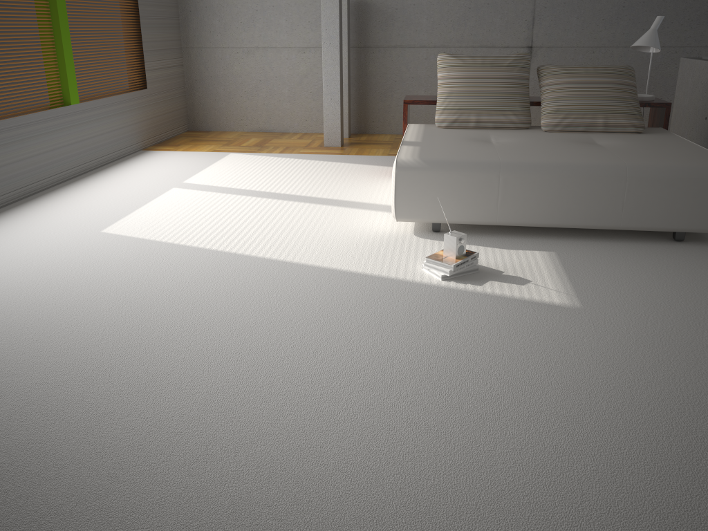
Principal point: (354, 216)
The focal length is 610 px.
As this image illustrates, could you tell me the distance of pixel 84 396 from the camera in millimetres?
2342

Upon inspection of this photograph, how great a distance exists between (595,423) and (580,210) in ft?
6.53

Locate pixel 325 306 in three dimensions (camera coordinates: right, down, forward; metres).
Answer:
(-0.14, 0.45, 3.08)

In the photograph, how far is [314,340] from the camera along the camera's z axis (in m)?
2.75

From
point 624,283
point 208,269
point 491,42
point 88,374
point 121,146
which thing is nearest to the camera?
point 88,374

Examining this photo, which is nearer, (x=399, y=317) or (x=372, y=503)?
(x=372, y=503)

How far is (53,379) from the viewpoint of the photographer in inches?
96.8

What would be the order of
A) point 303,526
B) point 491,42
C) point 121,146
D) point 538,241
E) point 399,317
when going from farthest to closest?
point 491,42
point 121,146
point 538,241
point 399,317
point 303,526

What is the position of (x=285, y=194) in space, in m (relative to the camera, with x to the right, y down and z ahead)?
(-0.58, -0.18, 5.13)

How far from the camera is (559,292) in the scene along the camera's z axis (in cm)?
322

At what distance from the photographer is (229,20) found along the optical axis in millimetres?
7800

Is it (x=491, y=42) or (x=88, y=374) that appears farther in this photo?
(x=491, y=42)

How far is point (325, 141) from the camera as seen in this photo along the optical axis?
7.12m

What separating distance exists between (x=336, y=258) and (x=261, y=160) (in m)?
2.98

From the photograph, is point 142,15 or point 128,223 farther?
point 142,15

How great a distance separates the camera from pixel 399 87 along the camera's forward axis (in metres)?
7.75

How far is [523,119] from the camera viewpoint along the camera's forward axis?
16.5 feet

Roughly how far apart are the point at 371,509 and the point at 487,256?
86.0 inches

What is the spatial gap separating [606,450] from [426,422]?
0.60 metres

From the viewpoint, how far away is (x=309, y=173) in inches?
231

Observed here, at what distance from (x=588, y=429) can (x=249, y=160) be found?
16.2ft

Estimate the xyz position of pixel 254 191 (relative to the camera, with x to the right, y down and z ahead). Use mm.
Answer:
(-847, -211, 5220)

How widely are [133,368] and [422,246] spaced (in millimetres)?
1977
